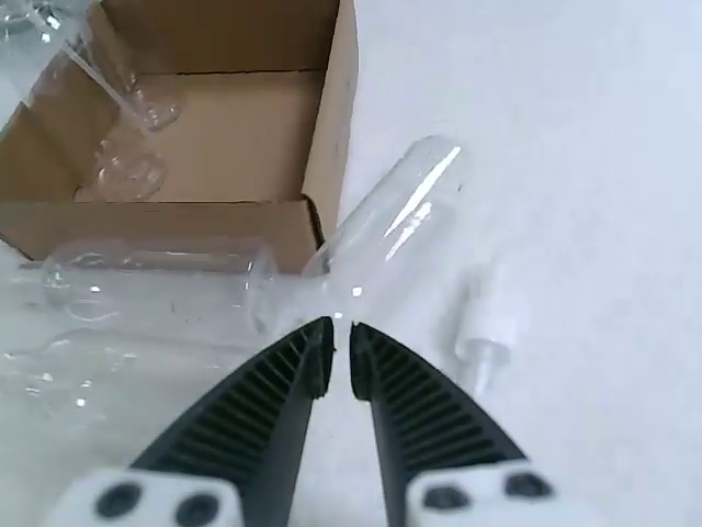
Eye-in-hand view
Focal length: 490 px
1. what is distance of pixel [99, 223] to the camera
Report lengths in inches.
9.5 in
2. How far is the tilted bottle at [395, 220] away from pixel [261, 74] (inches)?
6.6 in
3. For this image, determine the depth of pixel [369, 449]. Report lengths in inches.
8.0 in
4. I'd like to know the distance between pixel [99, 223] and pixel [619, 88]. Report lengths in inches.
12.6 in
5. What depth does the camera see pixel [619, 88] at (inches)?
12.7 in
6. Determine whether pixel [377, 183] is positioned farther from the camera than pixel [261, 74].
no
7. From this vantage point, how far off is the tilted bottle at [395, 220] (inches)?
10.7 in
